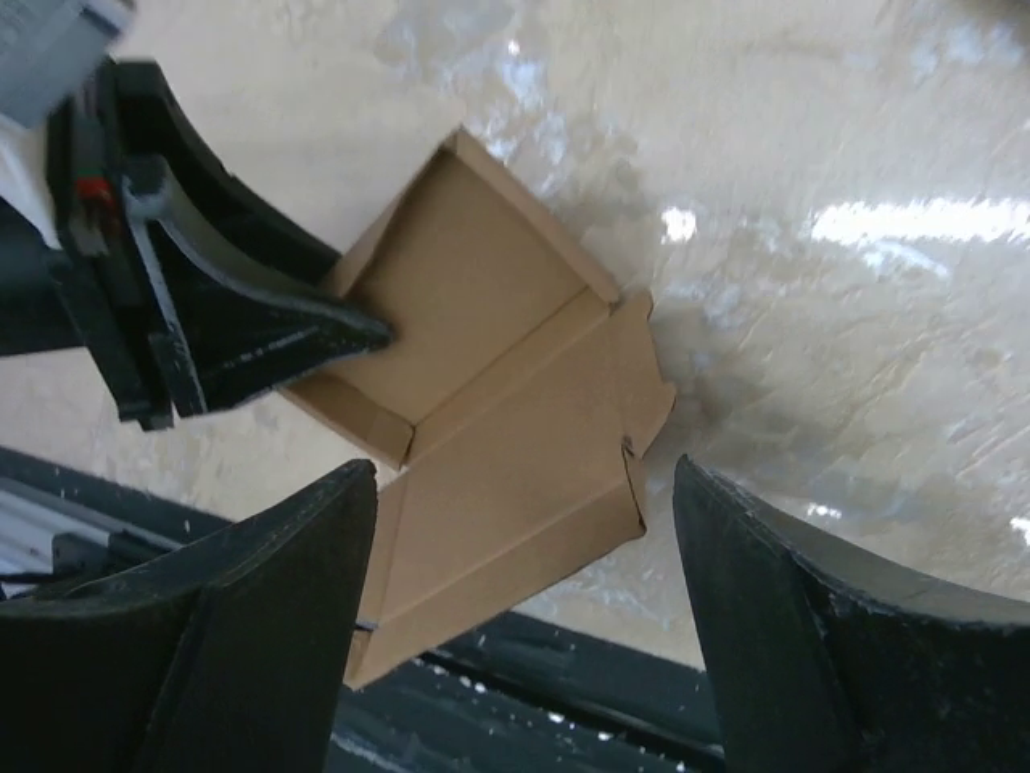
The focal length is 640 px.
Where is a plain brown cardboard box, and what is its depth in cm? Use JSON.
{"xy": [520, 398], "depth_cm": 25.4}
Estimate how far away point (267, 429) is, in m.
0.37
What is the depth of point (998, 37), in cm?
18.8
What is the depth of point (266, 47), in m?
0.35
